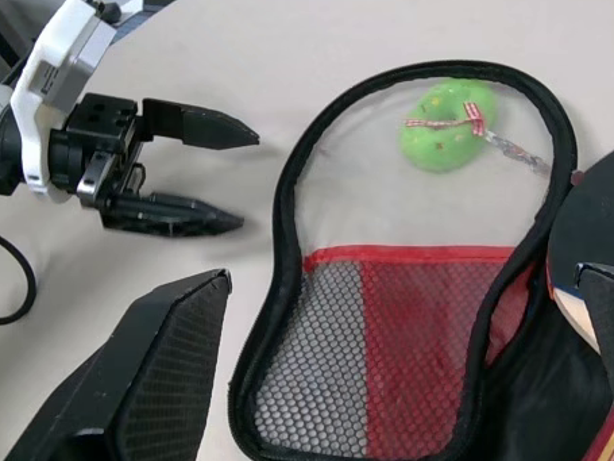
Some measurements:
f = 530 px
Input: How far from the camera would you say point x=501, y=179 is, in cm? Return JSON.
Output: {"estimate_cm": 29.6}
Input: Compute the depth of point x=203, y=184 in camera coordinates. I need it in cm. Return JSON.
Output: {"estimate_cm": 38.4}
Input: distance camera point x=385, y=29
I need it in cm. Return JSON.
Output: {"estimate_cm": 45.1}
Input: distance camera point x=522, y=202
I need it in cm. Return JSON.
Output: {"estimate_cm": 28.0}
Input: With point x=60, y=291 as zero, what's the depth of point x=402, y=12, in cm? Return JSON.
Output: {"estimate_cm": 10.3}
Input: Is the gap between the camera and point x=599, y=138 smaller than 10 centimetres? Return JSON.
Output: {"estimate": false}
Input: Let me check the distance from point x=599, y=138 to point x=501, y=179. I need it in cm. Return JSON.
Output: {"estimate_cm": 6.0}
